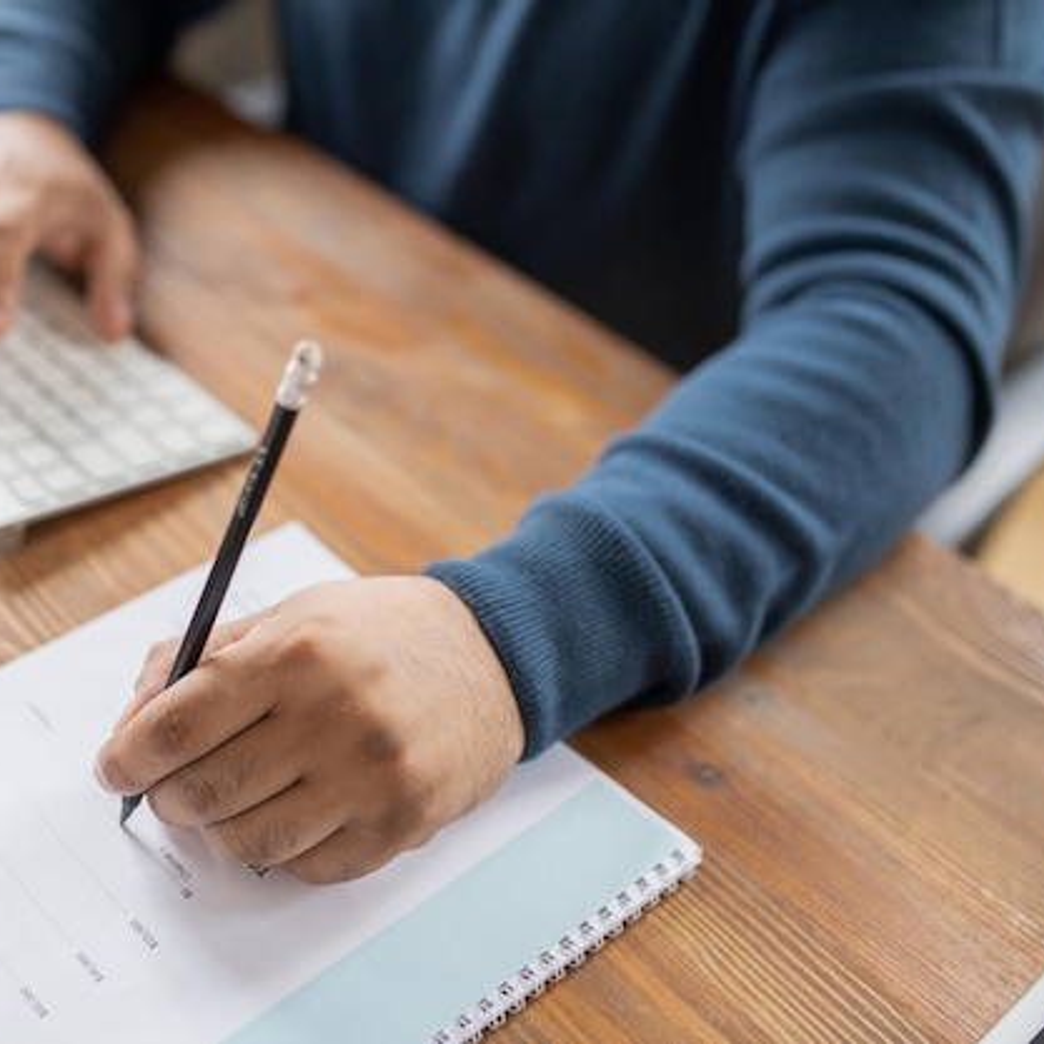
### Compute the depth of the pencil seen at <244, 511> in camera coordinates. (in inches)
Approximately 24 in

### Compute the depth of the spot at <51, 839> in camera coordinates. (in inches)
Approximately 25 in

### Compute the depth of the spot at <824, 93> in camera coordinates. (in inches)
Approximately 34 in

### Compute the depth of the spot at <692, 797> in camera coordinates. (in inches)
Approximately 27 in

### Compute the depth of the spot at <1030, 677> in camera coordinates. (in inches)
Approximately 30 in

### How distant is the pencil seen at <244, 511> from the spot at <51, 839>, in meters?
Approximately 0.14 m

